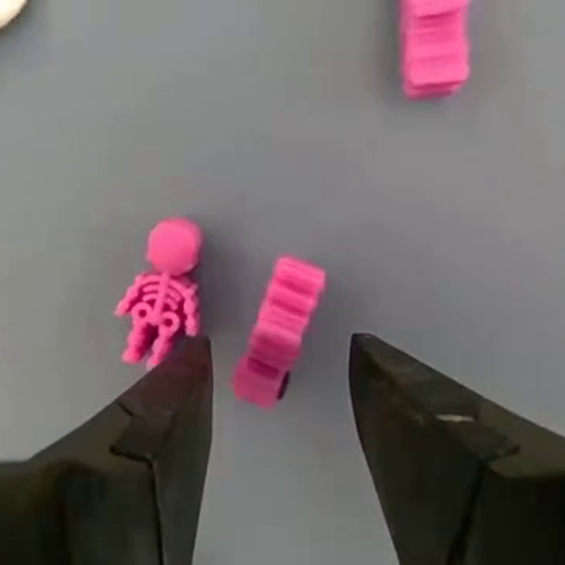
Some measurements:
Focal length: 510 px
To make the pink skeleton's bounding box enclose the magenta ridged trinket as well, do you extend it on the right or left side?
right

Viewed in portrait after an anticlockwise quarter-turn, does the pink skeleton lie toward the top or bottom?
bottom

